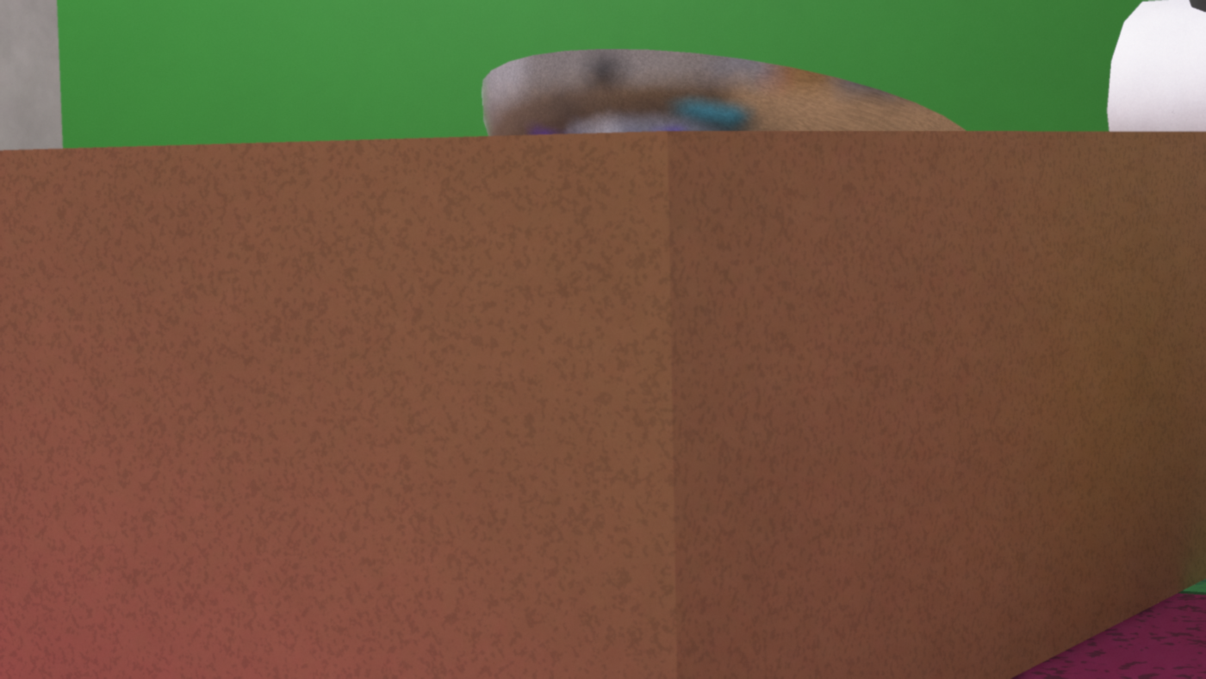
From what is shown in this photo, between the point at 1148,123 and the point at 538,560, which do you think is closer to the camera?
the point at 538,560

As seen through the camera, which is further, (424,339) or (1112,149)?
(1112,149)

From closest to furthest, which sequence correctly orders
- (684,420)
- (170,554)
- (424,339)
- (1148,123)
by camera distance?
(684,420), (424,339), (170,554), (1148,123)

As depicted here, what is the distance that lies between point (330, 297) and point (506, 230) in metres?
0.042

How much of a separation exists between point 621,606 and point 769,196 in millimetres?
77

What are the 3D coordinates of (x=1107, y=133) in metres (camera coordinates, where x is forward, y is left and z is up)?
(0.518, -0.120, 0.049)

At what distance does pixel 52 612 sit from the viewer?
44.9 cm

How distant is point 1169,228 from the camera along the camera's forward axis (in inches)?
21.87

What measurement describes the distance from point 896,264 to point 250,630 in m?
0.144

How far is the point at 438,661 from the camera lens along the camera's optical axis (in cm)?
39.2

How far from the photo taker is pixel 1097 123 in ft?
4.154

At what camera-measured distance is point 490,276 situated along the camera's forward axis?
379 millimetres

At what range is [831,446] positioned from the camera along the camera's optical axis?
40.7 cm

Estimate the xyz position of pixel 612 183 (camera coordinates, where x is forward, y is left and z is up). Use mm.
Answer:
(363, -2, 26)

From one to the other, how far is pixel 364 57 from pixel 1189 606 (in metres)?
0.869

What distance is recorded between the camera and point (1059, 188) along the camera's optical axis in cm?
49.5

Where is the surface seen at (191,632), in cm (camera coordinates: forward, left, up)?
(42.7, 8.1, -5.8)

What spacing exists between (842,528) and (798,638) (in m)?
0.025

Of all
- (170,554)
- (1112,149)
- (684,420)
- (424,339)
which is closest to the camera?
(684,420)

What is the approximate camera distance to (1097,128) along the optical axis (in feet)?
4.154

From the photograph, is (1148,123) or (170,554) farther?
(1148,123)

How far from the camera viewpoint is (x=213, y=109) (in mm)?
1356

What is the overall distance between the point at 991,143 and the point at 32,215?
20.0 centimetres
